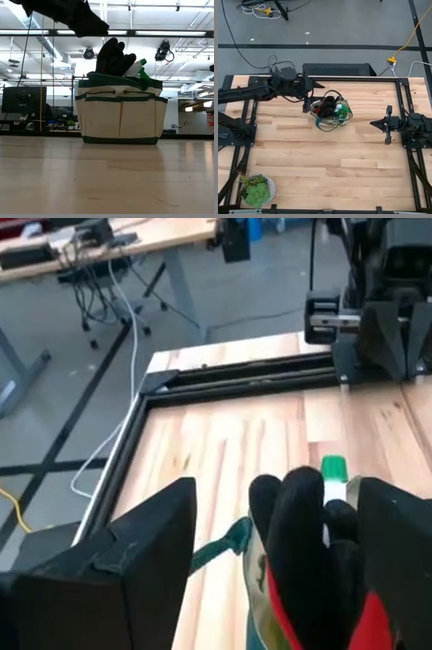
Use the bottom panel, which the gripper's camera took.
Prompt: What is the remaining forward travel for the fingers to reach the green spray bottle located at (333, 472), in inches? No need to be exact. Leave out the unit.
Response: 4

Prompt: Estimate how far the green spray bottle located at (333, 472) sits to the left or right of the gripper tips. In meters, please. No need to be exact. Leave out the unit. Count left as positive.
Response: -0.04

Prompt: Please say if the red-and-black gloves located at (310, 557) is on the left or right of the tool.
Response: right

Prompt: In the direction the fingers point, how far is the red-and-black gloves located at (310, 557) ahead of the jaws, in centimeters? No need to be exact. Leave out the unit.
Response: 3

